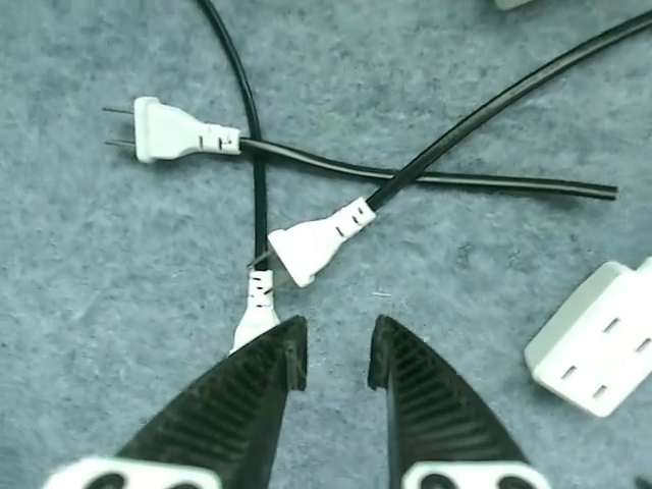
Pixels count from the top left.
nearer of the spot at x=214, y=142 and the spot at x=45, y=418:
the spot at x=214, y=142
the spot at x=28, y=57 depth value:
18.5 cm
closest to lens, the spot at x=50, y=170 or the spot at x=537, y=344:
the spot at x=537, y=344
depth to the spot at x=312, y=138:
17.2 cm
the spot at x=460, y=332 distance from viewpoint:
17.8 cm
